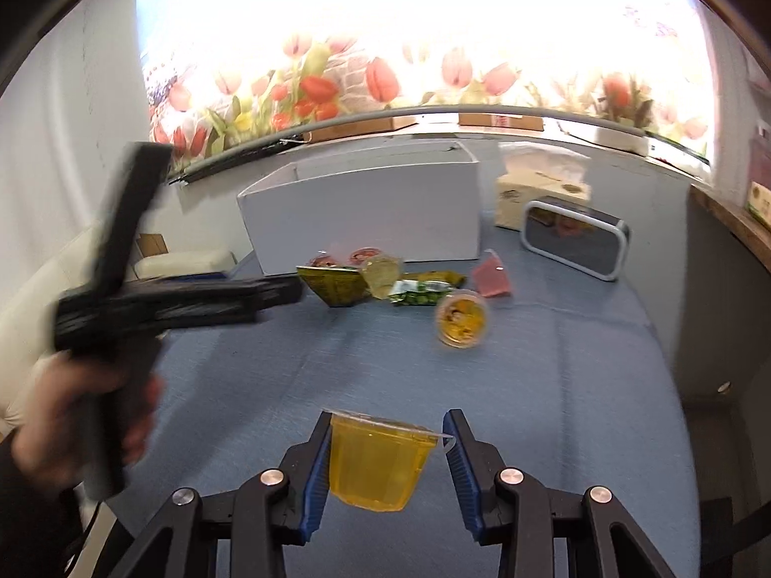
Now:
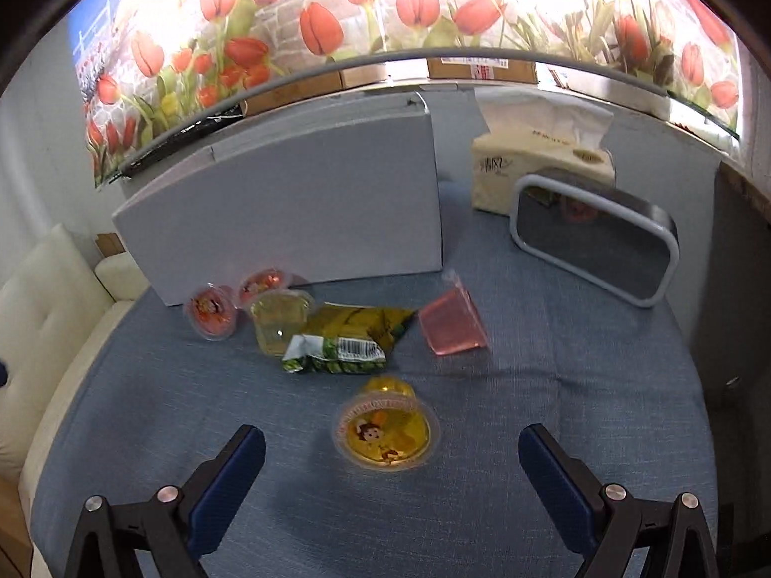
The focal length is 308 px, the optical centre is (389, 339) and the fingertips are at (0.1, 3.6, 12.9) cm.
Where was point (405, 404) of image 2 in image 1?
[475, 299]
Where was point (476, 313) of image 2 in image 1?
[505, 272]
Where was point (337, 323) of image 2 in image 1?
[422, 276]
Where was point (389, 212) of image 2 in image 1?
[450, 219]
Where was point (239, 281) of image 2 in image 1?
[348, 253]
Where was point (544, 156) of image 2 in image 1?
[543, 189]
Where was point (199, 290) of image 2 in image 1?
[317, 256]
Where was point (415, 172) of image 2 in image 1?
[467, 196]
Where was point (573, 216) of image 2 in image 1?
[564, 231]
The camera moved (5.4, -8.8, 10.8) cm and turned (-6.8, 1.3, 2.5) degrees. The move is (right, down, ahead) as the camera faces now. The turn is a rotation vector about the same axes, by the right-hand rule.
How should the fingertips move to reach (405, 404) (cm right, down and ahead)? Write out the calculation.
Same point in image 1: (475, 299)
Lens distortion: small
With the camera's turn undone = (475, 299) rotated by (6.8, -1.3, -2.5) degrees = (467, 258)
Shift in y = 258 - 404 = -146 px
Pixels from centre = 258 - 339 = -81 px
Depth = (focal length × move down - pixels from centre × move ahead) / shift = (308 × (-8.8) - (-81) × 10.8) / (-146) = (-2710.4 - (-874.8)) / (-146) = -1835.6 / (-146) = 12.6 cm
Right of the camera = (x - centre x) × depth / focal length = (405 - 389) × 12.6 / 308 = 0.7 cm
Down from the camera = (y - centre y) × depth / focal length = (404 - 339) × 12.6 / 308 = 2.7 cm
Offset = (right, down, depth) - fingertips = (0.7, 2.7, 12.6) - (0.1, 3.6, 12.9) = (0.6, -0.9, -0.3) cm
If I closed now, would that point be between the fingertips? yes
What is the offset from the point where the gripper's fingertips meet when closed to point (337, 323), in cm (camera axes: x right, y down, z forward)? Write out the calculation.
Same point in image 1: (422, 276)
Lens distortion: small
With the camera's turn undone = (422, 276) rotated by (6.8, -1.3, -2.5) degrees = (412, 236)
Shift in y = 236 - 323 = -87 px
Pixels from centre = 236 - 339 = -103 px
Depth = (focal length × move down - pixels from centre × move ahead) / shift = (308 × (-8.8) - (-103) × 10.8) / (-87) = (-2710.4 - (-1112.4)) / (-87) = -1598 / (-87) = 18.4 cm
Right of the camera = (x - centre x) × depth / focal length = (337 - 389) × 18.4 / 308 = -3.1 cm
Down from the camera = (y - centre y) × depth / focal length = (323 - 339) × 18.4 / 308 = -1.0 cm
Offset = (right, down, depth) - fingertips = (-3.1, -1.0, 18.4) - (0.1, 3.6, 12.9) = (-3.2, -4.6, 5.5) cm
If I closed now, would that point be between the fingertips? no
